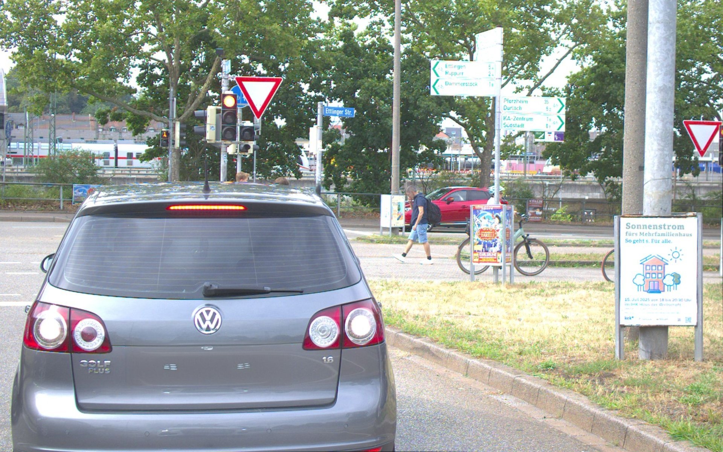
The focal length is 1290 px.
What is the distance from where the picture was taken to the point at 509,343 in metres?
11.3

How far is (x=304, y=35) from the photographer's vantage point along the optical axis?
45.9 m

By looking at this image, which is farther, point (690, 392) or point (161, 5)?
point (161, 5)

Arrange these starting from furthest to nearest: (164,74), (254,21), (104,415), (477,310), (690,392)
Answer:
(164,74), (254,21), (477,310), (690,392), (104,415)

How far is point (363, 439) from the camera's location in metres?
5.49

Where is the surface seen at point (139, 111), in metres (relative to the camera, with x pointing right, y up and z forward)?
(-8.18, 4.08, 48.17)

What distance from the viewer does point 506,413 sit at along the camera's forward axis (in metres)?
8.93

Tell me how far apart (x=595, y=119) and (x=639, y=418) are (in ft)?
139

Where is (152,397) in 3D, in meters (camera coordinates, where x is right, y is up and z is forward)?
(-0.86, -0.72, 5.34)

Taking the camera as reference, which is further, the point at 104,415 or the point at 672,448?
the point at 672,448

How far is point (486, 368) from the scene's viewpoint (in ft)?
33.9

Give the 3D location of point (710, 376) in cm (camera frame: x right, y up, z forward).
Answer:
(256, -112, 941)

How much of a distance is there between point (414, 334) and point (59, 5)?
33.5m

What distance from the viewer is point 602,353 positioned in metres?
10.8

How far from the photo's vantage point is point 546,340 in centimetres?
1184

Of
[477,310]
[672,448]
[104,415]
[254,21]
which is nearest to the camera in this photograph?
[104,415]

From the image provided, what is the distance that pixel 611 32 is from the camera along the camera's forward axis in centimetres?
4574

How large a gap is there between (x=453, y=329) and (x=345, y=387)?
725 cm

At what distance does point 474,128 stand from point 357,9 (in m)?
6.63

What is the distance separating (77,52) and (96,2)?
5.96ft

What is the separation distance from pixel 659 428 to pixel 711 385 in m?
1.29

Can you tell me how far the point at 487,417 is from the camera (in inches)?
342
